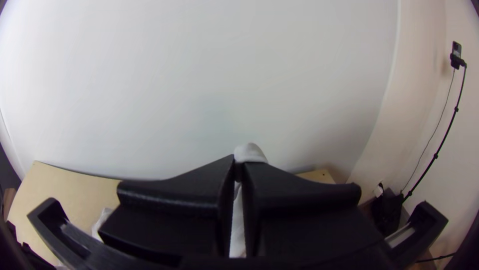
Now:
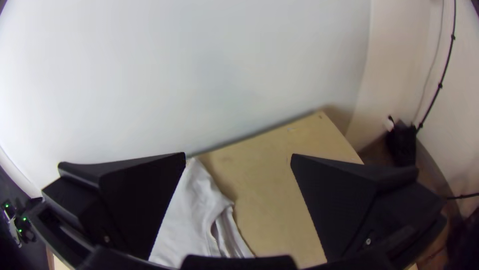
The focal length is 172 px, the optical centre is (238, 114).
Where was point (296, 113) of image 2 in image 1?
[299, 167]
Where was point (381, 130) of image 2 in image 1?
[370, 195]
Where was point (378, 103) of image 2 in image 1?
[373, 170]
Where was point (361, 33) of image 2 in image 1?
[375, 102]
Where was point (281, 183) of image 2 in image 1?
hidden
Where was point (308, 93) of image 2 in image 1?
[315, 150]
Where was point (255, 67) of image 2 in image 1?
[278, 115]
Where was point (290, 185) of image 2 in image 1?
hidden
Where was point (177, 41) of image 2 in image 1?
[216, 68]
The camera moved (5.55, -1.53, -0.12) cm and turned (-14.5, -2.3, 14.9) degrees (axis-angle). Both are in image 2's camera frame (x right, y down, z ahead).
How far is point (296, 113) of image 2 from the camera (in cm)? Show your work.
In image 1: (299, 167)
Lens distortion: too large to triangulate
Depth by eye: about 51.9 cm
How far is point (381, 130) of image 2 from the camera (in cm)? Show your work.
In image 1: (370, 195)
Lens distortion: too large to triangulate
Depth by eye: about 96.8 cm
